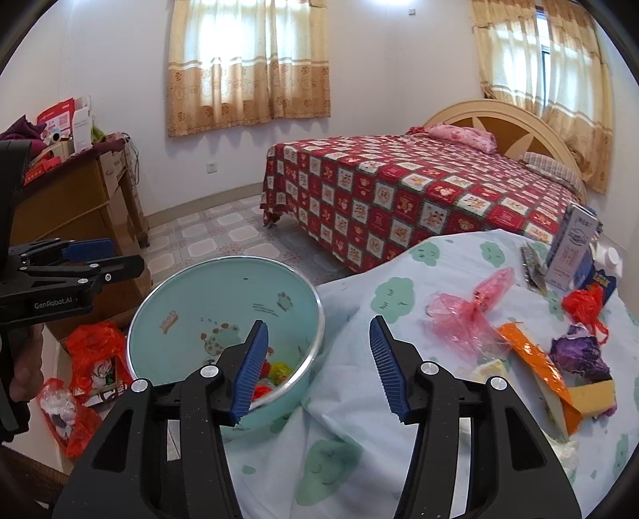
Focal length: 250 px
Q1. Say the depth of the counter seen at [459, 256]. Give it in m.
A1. 0.299 m.

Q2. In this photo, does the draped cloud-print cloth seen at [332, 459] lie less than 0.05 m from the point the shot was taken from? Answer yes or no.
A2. No.

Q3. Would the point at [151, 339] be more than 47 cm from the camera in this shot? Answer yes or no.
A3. No.

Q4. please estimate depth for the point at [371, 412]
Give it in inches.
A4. 5.7 in.

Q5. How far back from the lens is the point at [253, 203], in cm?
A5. 206.7 cm.

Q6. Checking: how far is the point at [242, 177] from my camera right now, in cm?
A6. 209.6 cm.

